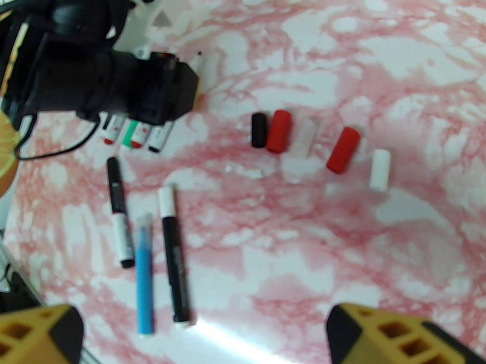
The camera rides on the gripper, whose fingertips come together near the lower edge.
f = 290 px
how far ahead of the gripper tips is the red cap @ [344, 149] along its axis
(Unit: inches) 5.5 inches
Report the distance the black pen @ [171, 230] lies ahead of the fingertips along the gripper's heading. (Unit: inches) 6.7 inches
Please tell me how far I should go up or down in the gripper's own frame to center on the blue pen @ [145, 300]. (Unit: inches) down: 5.7 inches
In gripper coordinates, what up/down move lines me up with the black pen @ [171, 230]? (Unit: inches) down: 3.1 inches
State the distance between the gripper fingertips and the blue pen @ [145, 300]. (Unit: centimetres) 20.6 centimetres
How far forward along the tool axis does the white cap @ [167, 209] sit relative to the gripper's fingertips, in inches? 7.3 inches
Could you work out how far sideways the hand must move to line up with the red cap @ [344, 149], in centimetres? right: 10.8 centimetres
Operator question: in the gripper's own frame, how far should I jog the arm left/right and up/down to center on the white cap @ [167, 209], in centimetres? left: 3.9 centimetres / down: 6.4 centimetres
